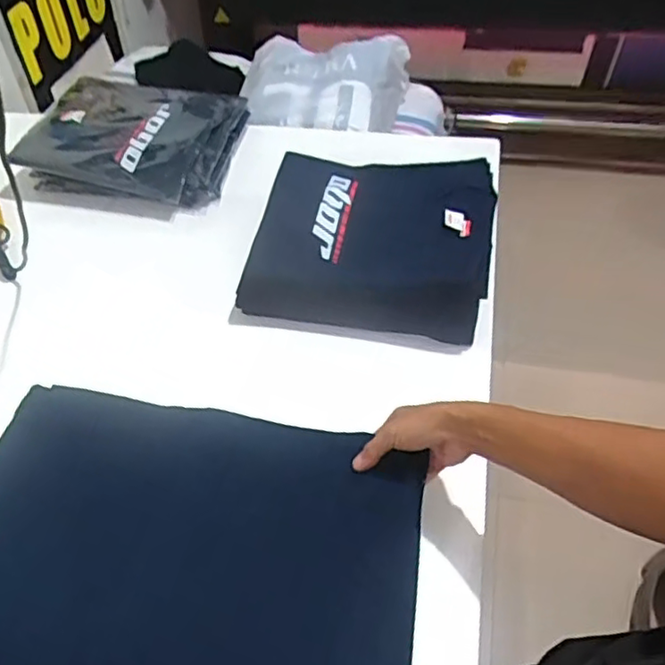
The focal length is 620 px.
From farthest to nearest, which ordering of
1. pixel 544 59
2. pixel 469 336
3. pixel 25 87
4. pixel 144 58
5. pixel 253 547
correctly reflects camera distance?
1. pixel 544 59
2. pixel 25 87
3. pixel 144 58
4. pixel 469 336
5. pixel 253 547

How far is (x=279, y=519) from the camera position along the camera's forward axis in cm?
68.8

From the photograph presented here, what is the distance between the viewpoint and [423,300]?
2.930 ft

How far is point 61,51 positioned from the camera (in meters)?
2.118

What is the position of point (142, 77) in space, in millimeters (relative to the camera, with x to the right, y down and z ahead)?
(-481, -638, 1572)

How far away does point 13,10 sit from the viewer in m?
1.860

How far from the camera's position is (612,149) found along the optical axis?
2.508 meters

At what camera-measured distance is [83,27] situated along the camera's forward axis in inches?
86.37

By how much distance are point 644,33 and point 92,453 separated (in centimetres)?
231.5

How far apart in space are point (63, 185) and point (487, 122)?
5.845 feet

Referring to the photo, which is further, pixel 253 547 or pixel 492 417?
pixel 253 547

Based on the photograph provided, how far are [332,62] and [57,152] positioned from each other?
576 mm

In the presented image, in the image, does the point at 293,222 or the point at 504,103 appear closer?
the point at 293,222

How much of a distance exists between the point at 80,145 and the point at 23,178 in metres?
0.129

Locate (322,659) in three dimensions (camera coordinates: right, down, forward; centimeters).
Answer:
(-1.0, 33.6, 60.8)

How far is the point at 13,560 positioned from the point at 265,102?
0.959m

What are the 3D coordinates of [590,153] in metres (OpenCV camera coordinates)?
(0.963, -0.667, 2.507)

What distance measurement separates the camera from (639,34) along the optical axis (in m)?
2.250

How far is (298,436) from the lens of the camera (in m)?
0.742

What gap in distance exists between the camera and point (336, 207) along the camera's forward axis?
0.942 meters

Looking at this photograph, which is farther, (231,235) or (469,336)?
(231,235)

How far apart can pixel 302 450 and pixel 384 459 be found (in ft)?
0.339

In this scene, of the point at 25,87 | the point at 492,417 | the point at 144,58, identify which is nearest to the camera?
the point at 492,417
